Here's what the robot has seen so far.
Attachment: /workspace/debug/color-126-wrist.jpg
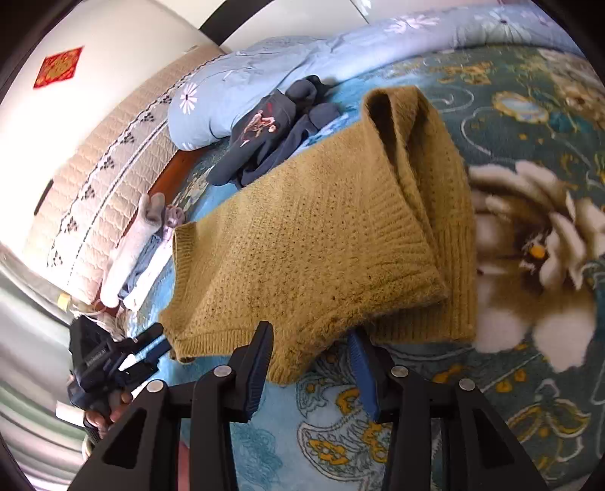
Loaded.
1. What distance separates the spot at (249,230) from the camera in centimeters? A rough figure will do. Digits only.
27
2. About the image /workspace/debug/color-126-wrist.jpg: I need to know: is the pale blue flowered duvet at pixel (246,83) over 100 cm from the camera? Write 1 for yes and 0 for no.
0
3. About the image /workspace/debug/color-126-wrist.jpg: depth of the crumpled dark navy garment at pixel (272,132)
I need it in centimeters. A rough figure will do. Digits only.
34
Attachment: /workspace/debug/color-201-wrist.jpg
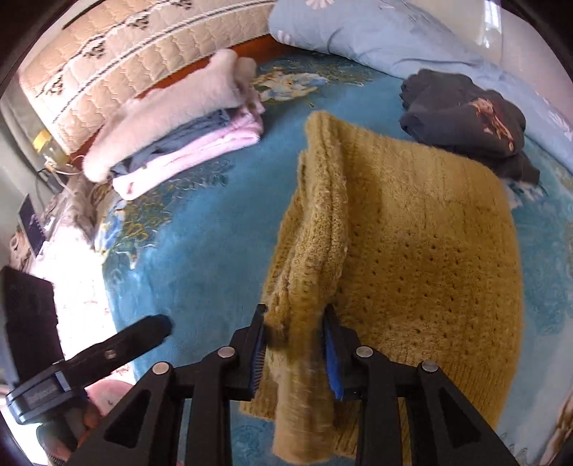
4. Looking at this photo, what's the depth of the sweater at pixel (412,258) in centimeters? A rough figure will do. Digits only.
14
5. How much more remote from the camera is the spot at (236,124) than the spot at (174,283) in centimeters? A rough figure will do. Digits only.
7
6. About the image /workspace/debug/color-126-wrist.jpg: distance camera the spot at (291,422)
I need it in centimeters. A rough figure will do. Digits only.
16
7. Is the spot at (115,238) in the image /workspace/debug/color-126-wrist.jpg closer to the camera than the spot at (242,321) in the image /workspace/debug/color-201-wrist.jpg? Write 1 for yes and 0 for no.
0
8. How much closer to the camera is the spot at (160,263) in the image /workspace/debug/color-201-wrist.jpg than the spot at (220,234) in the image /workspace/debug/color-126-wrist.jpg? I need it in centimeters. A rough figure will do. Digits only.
9
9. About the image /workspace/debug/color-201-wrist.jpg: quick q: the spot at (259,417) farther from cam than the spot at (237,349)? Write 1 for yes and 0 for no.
1
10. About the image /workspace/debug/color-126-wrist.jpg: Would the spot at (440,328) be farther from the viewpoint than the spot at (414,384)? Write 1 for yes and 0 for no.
1
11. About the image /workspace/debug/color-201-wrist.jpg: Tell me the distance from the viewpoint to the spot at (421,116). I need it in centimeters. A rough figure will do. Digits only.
17
